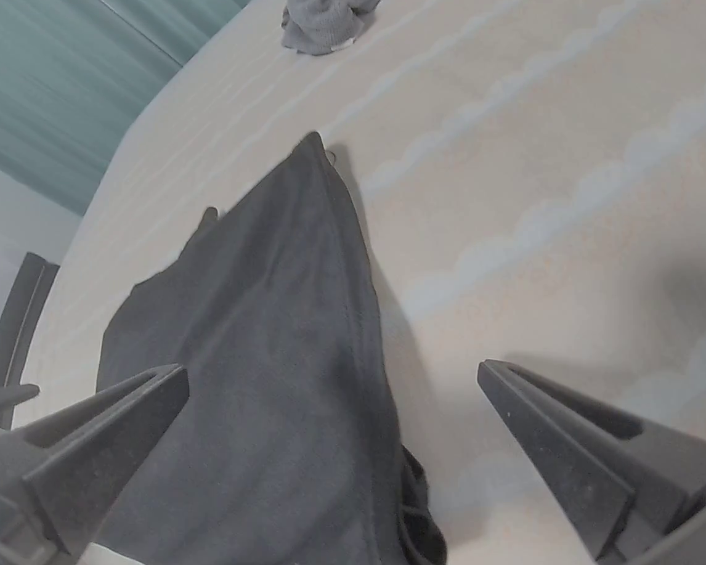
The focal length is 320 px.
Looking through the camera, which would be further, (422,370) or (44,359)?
(44,359)

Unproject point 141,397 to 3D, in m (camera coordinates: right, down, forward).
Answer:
(-0.053, 0.032, 0.071)

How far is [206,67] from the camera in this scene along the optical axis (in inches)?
25.67

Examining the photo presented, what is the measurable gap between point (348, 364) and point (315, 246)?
2.58 inches

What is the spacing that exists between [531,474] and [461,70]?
0.206m

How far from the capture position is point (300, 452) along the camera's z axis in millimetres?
131

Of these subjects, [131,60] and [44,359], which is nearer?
[44,359]

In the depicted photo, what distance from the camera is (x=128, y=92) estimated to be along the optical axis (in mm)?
1243

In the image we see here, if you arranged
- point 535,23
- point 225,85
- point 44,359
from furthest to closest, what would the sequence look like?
1. point 44,359
2. point 225,85
3. point 535,23

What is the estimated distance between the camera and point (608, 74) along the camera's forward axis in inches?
4.35

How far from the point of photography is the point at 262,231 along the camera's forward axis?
191mm

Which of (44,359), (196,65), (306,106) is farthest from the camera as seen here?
(196,65)

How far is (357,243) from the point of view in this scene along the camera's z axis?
16.1cm

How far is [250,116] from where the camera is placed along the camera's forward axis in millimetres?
316

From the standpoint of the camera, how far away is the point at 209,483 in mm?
147

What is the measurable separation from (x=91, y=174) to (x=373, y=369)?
2.436 m

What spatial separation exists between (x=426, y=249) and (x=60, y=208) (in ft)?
9.311

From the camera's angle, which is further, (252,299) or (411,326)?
(252,299)

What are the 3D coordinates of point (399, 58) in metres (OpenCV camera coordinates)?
(0.039, -0.166, 0.203)

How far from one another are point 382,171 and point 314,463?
0.490 feet

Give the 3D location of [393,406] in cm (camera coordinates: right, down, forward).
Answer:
(1.6, 4.9, 12.6)

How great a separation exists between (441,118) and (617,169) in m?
0.096

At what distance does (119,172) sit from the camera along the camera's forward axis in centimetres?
75.1
